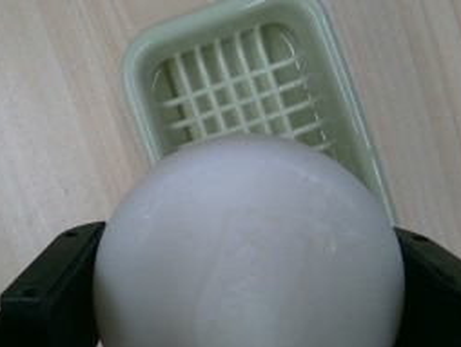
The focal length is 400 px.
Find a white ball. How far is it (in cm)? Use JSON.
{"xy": [249, 291], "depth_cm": 7.0}
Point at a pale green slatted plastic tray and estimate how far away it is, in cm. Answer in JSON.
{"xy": [235, 69], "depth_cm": 16.8}
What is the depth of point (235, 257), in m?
0.07
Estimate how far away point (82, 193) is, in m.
0.18
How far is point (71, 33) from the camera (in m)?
0.18
